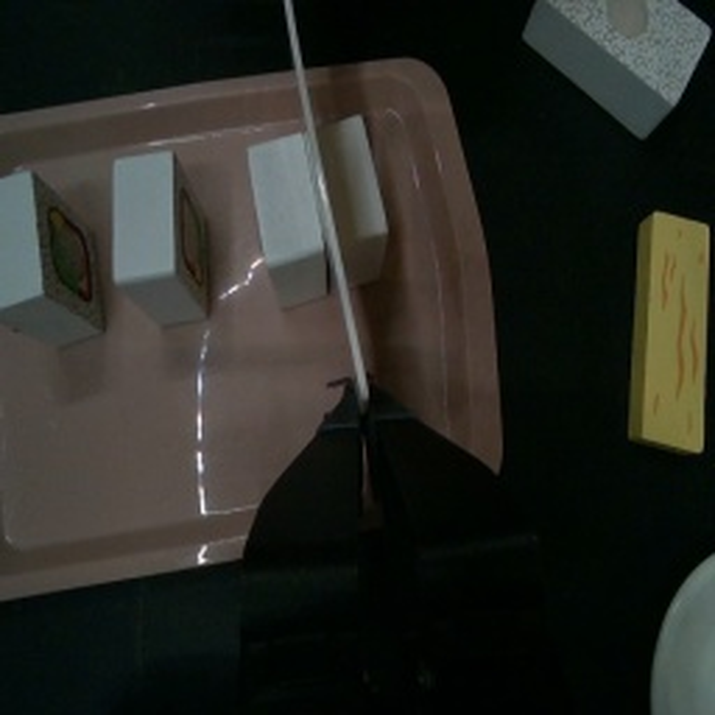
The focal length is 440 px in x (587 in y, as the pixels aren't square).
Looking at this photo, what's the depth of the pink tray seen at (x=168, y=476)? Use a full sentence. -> The camera sees the pink tray seen at (x=168, y=476) at a depth of 15.7 cm.
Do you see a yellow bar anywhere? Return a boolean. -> true
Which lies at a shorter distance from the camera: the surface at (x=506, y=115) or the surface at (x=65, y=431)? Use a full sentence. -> Between the surface at (x=506, y=115) and the surface at (x=65, y=431), the one more in the foreground is the surface at (x=65, y=431).
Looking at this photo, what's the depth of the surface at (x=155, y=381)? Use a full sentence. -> The estimated depth of the surface at (x=155, y=381) from the camera is 16.1 cm.
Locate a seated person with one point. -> I don't see any seated person in this image.
